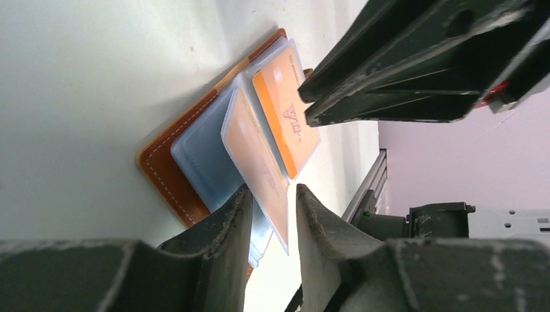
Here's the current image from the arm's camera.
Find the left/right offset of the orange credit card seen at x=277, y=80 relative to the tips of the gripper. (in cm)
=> 0.3 right
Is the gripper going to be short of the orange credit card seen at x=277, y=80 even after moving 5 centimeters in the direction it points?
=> yes
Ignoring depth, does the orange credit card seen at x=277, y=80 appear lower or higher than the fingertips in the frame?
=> higher
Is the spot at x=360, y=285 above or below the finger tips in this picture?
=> below
